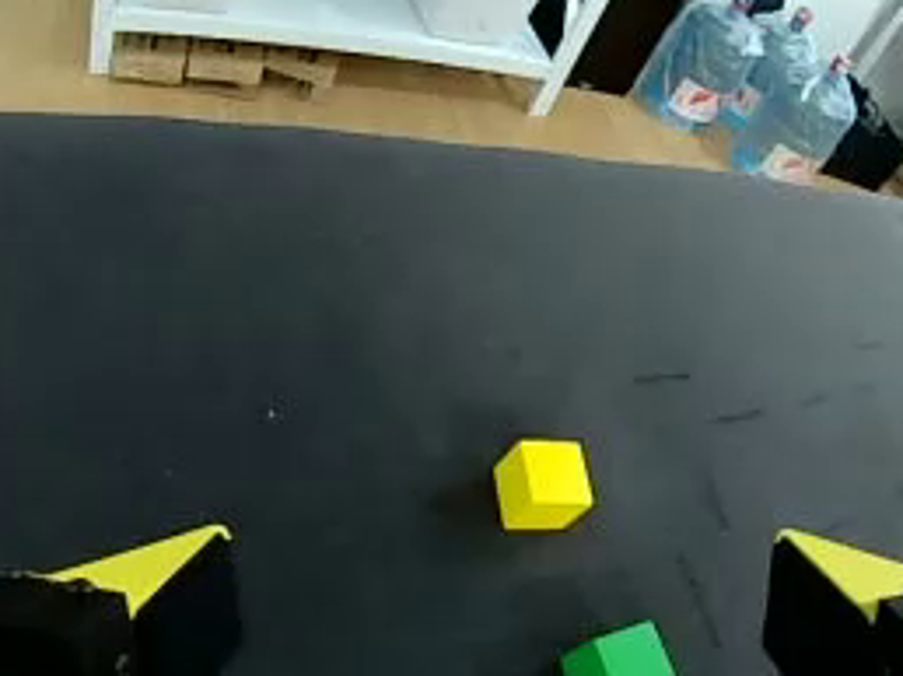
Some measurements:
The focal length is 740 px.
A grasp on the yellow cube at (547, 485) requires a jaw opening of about 4.0 centimeters.
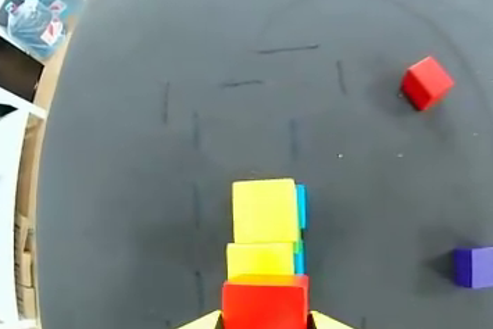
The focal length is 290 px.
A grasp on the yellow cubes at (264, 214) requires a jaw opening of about 3.2 centimeters.
